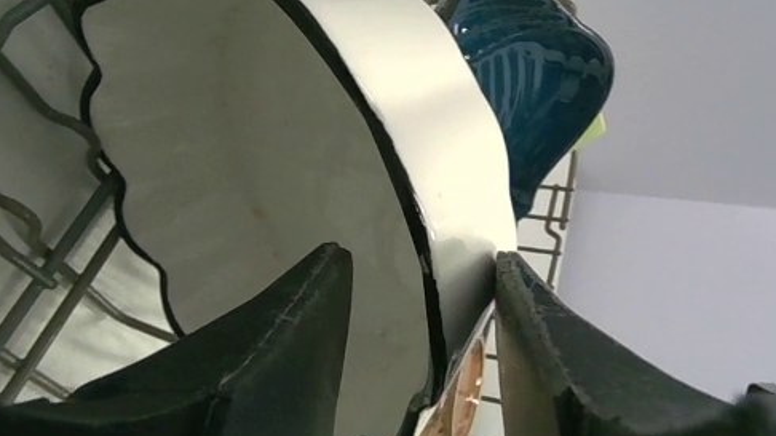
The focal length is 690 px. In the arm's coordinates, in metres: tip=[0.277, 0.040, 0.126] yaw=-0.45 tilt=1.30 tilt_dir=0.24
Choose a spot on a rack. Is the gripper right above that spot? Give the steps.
Rack: at (0, 289)
Going straight down, the gripper lands at: (15, 211)
Gap right in the picture ≈ -0.007 m
Gap up in the picture ≈ -0.020 m
Picture right, in the arm's axes = (cos(yaw), sin(yaw)) = (cos(-0.45), sin(-0.45)) = (0.900, -0.435)
Picture up, in the arm's axes = (-sin(yaw), cos(yaw)) = (0.435, 0.900)
Move = gap right × picture right + gap up × picture up = -0.007 × (0.900, -0.435) + (-0.020) × (0.435, 0.900) = (-0.015, -0.015) m
Goal = tip + move = (0.277, 0.040) + (-0.015, -0.015) = (0.262, 0.025) m
Length of the move = √((-0.015)² + (-0.015)²) = 0.021 m
Lined up (within 0.02 m)? 0.021 ≥ 0.02, so no
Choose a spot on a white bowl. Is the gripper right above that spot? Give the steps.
White bowl: at (288, 112)
Going straight down, the gripper lands at: (15, 211)
Gap right in the picture ≈ 0.023 m
Gap up in the picture ≈ 0.029 m
Picture right, in the arm's axes = (cos(yaw), sin(yaw)) = (cos(-0.45), sin(-0.45)) = (0.900, -0.435)
Picture up, in the arm's axes = (-sin(yaw), cos(yaw)) = (0.435, 0.900)
Move = gap right × picture right + gap up × picture up = 0.023 × (0.900, -0.435) + 0.029 × (0.435, 0.900) = (0.033, 0.016) m
Goal = tip + move = (0.277, 0.040) + (0.033, 0.016) = (0.310, 0.056) m
Length of the move = √(0.033² + 0.016²) = 0.037 m
Lined up (within 0.02 m)? 0.037 ≥ 0.02, so no
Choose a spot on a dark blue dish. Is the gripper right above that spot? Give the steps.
Dark blue dish: at (542, 61)
Going straight down, the gripper lands at: (15, 211)
Gap right in the picture ≈ 0.229 m
Gap up in the picture ≈ 0.033 m
Picture right, in the arm's axes = (cos(yaw), sin(yaw)) = (cos(-0.45), sin(-0.45)) = (0.900, -0.435)
Picture up, in the arm's axes = (-sin(yaw), cos(yaw)) = (0.435, 0.900)
Move = gap right × picture right + gap up × picture up = 0.229 × (0.900, -0.435) + 0.033 × (0.435, 0.900) = (0.220, -0.070) m
Goal = tip + move = (0.277, 0.040) + (0.220, -0.070) = (0.497, -0.030) m
Length of the move = √(0.220² + (-0.070)²) = 0.231 m
Lined up (within 0.02 m)? 0.231 ≥ 0.02, so no
